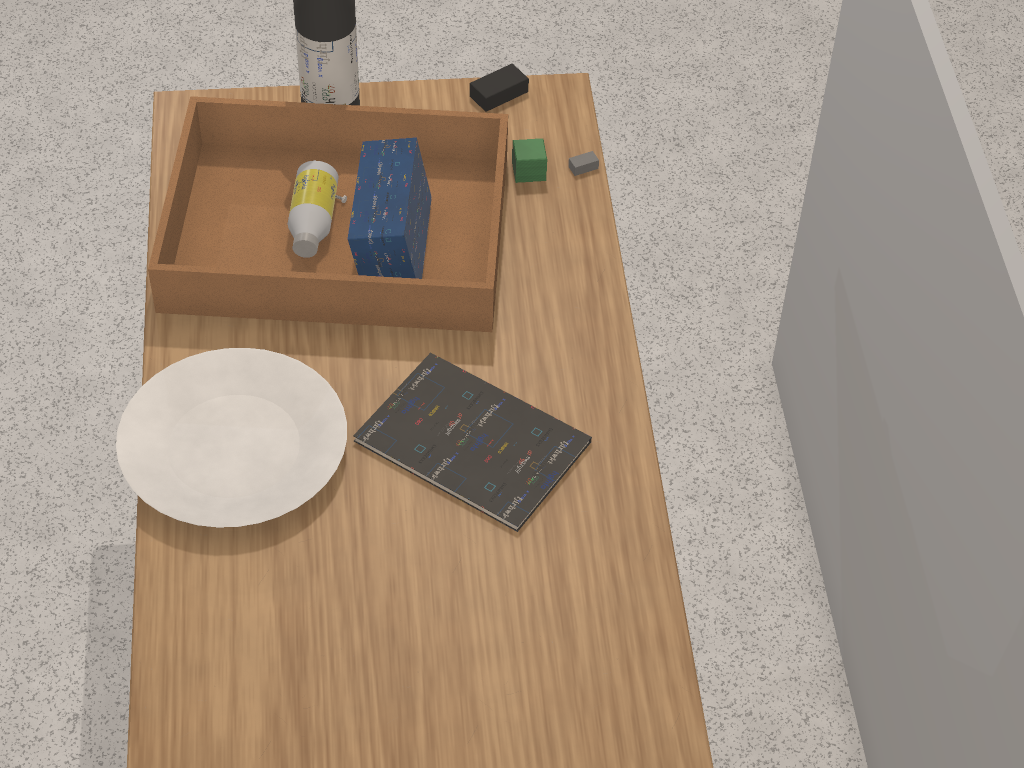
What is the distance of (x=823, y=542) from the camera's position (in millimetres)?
2809

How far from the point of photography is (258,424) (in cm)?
216.5

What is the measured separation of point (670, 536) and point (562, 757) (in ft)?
0.975

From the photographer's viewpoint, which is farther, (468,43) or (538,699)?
(468,43)

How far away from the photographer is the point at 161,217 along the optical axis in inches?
89.47

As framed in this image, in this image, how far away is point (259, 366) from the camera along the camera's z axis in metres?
2.204

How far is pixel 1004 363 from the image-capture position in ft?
6.486

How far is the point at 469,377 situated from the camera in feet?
7.247

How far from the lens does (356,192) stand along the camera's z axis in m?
2.268

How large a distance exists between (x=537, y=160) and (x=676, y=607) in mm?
657

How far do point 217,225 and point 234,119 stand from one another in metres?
0.150

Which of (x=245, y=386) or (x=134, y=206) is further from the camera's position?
(x=134, y=206)

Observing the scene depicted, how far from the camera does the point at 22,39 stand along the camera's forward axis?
140.29 inches

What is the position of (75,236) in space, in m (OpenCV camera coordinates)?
(-0.736, -0.249, 3.239)

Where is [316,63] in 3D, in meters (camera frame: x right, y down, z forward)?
(-0.244, -0.400, 2.398)

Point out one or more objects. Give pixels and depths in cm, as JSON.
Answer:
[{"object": "box", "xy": [390, 210], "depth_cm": 223.9}, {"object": "cube", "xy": [529, 160], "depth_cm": 240.4}]

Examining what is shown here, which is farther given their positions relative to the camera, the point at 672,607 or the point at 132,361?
the point at 132,361

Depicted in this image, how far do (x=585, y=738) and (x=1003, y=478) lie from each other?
51.4cm
